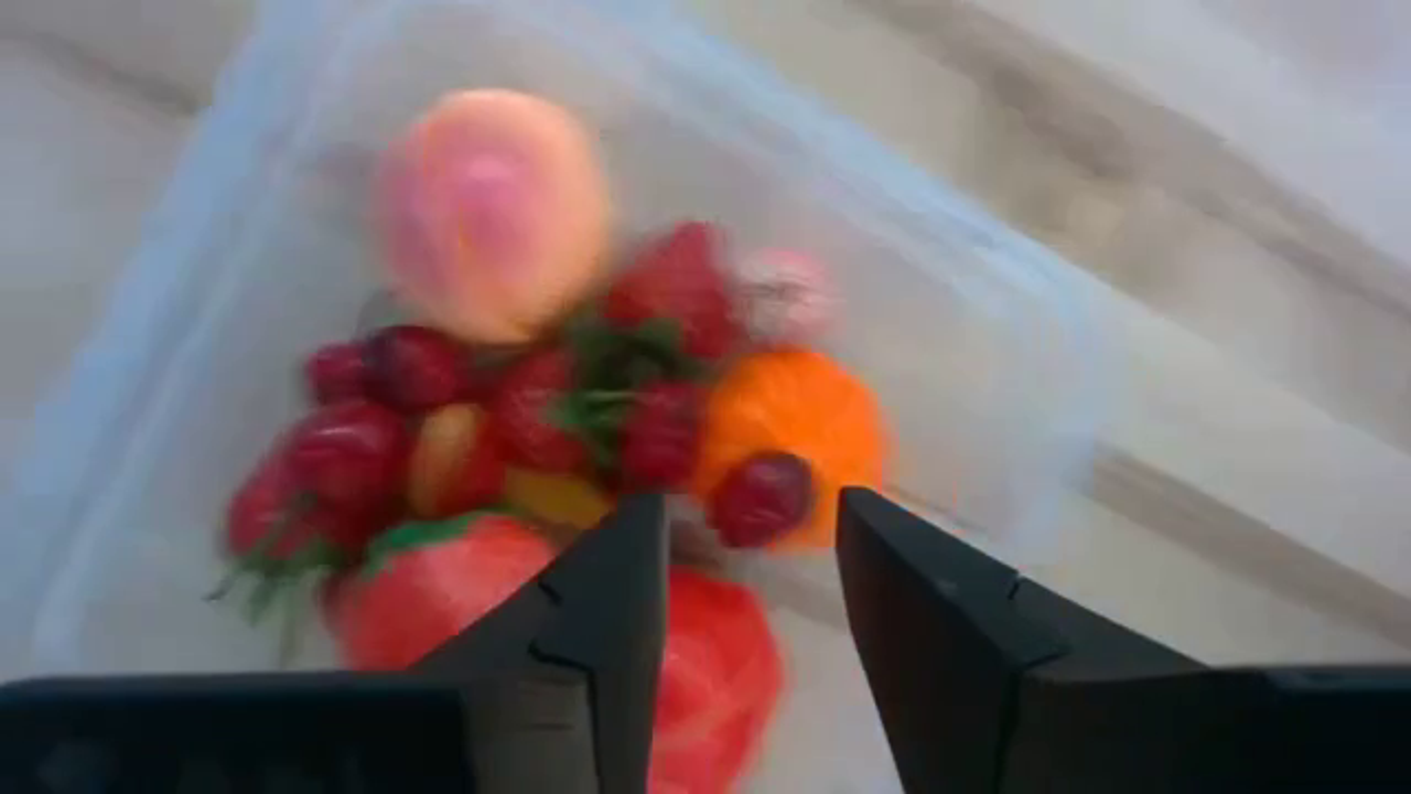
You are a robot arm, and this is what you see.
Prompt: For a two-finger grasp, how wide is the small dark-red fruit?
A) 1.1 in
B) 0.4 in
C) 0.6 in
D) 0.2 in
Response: A) 1.1 in

